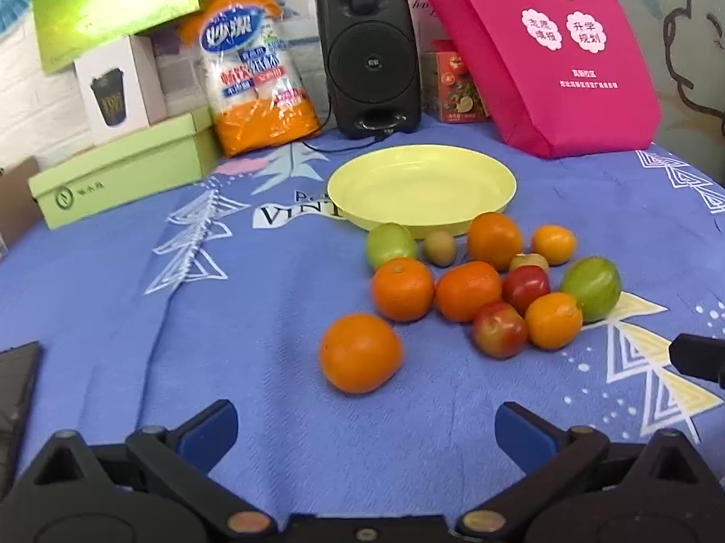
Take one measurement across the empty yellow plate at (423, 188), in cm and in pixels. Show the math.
True size: about 17.9 cm
Edge pixels: (326, 192), (516, 192)
Apparent size = 516 - 326 = 190 px
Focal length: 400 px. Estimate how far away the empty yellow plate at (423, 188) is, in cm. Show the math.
Distance from the camera = focal length * true size / apparent size = 400 * 17.9 / 190 = 37.7 cm
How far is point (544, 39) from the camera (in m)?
0.41
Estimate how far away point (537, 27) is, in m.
0.41
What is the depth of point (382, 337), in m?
0.21
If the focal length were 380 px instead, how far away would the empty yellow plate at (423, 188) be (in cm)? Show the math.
Distance from the camera = focal length * true size / apparent size = 380 * 17.9 / 190 = 35.8 cm
